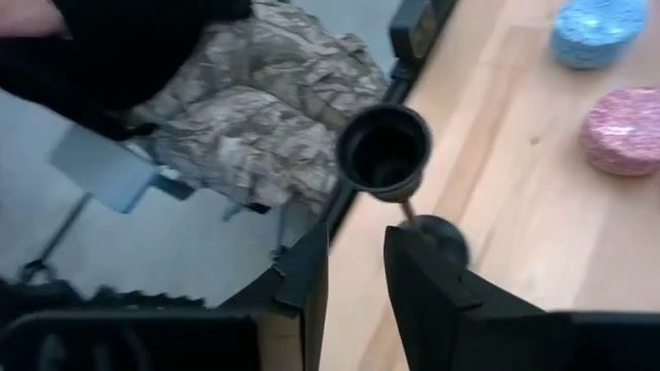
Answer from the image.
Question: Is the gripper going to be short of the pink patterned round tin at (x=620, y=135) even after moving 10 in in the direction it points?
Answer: Nope.

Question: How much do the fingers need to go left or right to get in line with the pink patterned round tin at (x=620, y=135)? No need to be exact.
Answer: Right: 20 cm.

